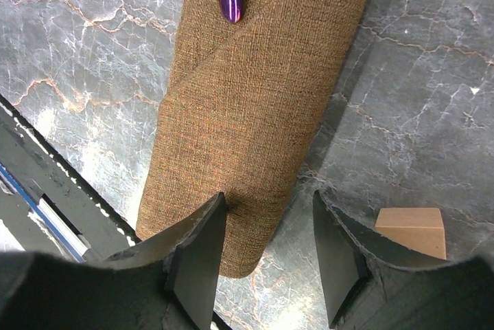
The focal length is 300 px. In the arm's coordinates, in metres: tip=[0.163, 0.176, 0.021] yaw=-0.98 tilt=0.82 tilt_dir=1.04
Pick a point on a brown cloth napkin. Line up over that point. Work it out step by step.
Brown cloth napkin: at (256, 67)
Going straight down, the gripper lands at: (269, 199)
Gap right in the picture: about -0.004 m
Gap up in the picture: about 0.063 m
Picture right, in the arm's axes = (cos(yaw), sin(yaw)) = (cos(-0.98), sin(-0.98)) = (0.557, -0.830)
Picture up, in the arm's axes = (-sin(yaw), cos(yaw)) = (0.830, 0.557)
Move = gap right * picture right + gap up * picture up = -0.004 * (0.557, -0.830) + 0.063 * (0.830, 0.557) = (0.050, 0.038) m
New position = tip + move = (0.163, 0.176) + (0.050, 0.038) = (0.213, 0.214) m
Distance to move = sqrt(0.050^2 + 0.038^2) = 0.063 m
Lined up to begin with (within 0.02 m)? 0.063 >= 0.02, so no
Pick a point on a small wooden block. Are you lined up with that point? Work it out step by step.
Small wooden block: at (412, 225)
Going straight down, the gripper lands at: (269, 199)
Gap right in the picture: about 0.065 m
Gap up in the picture: about -0.002 m
Picture right, in the arm's axes = (cos(yaw), sin(yaw)) = (cos(-0.98), sin(-0.98)) = (0.557, -0.830)
Picture up, in the arm's axes = (-sin(yaw), cos(yaw)) = (0.830, 0.557)
Move = gap right * picture right + gap up * picture up = 0.065 * (0.557, -0.830) + (-0.002) * (0.830, 0.557) = (0.035, -0.055) m
New position = tip + move = (0.163, 0.176) + (0.035, -0.055) = (0.198, 0.121) m
Distance to move = sqrt(0.035^2 + (-0.055)^2) = 0.065 m
Lined up (within 0.02 m)? 0.065 >= 0.02, so no
